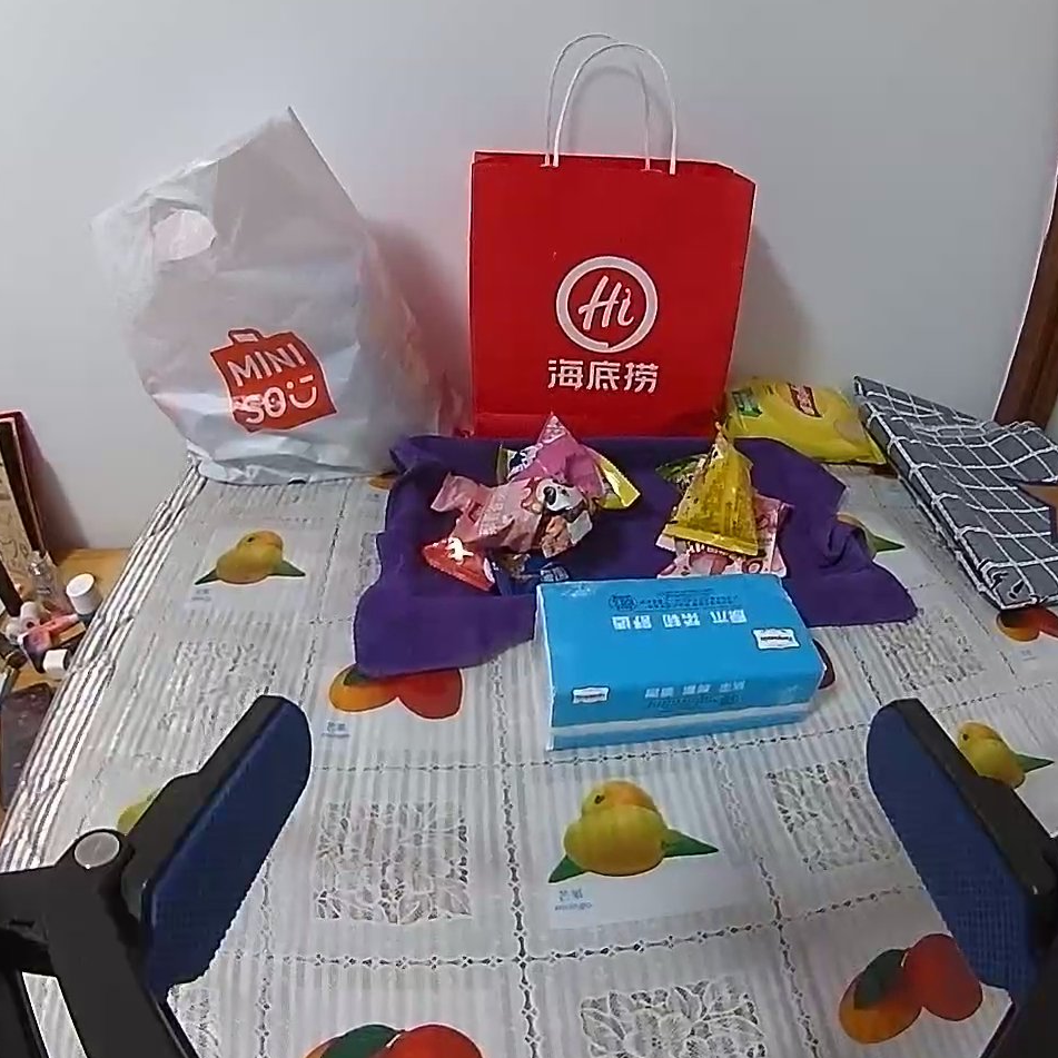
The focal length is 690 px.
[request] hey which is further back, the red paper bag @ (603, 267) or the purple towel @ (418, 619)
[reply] the red paper bag
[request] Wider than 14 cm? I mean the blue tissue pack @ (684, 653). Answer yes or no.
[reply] no
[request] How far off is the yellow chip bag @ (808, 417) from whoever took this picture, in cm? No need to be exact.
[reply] 67 cm
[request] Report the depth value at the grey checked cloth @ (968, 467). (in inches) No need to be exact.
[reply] 26 in
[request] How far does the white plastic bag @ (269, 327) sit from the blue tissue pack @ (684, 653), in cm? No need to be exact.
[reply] 39 cm
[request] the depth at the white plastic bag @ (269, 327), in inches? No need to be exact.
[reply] 19 in
